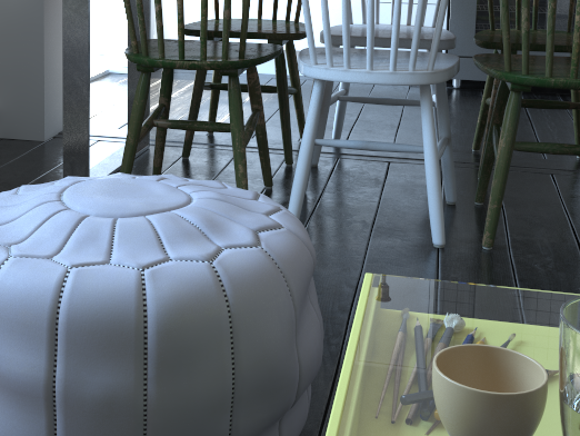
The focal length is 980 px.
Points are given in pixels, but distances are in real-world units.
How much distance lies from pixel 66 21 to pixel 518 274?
1.40 m

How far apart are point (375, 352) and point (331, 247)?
6817 millimetres

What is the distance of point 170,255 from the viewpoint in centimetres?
135

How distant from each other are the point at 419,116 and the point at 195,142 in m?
1.11

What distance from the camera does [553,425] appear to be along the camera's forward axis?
9252mm

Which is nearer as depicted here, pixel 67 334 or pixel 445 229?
pixel 67 334

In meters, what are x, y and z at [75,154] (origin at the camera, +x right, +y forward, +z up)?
(-0.63, 2.85, 0.18)

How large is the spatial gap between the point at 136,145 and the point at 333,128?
115cm

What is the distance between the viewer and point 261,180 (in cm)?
309

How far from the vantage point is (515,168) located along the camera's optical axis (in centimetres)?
335

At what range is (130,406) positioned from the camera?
1290 millimetres

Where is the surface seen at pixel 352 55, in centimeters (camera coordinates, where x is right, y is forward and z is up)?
(18, 270, 45)

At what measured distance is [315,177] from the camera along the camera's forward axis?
3.15 metres

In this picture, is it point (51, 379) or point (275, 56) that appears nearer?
point (51, 379)

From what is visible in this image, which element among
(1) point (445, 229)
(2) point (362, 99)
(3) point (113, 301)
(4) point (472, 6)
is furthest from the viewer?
(4) point (472, 6)

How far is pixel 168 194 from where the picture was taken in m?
1.55

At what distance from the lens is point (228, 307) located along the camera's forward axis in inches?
52.0

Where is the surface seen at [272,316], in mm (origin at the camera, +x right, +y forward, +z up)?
(-25, 1364, -130)

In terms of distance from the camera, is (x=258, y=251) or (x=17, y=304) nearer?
(x=17, y=304)

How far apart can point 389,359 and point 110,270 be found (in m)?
8.10

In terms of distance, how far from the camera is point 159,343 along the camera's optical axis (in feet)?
4.19

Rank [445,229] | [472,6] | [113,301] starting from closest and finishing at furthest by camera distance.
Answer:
1. [113,301]
2. [445,229]
3. [472,6]

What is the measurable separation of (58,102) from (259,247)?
236 cm
